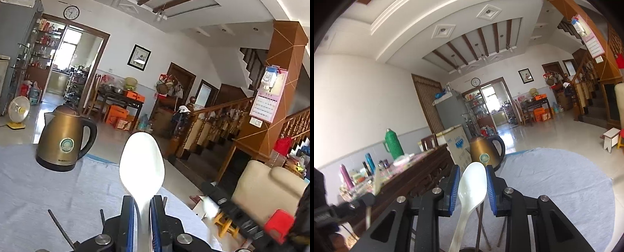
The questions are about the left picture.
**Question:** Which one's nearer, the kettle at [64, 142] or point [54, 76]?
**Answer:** the kettle at [64, 142]

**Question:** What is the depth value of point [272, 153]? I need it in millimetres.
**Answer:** ~2628 mm

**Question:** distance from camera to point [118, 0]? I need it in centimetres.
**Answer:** ~281.6 cm

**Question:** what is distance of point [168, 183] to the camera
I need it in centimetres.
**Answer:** ~246.9 cm

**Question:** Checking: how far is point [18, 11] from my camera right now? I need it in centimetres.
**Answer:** ~190.7 cm

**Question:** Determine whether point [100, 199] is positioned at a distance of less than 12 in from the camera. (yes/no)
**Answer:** no

